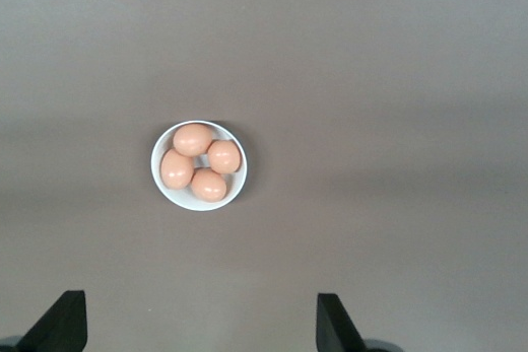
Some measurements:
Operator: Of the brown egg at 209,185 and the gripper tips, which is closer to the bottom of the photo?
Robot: The gripper tips.
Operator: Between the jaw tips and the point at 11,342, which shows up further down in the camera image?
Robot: The point at 11,342.
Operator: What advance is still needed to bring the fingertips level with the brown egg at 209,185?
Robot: 32.5 cm.
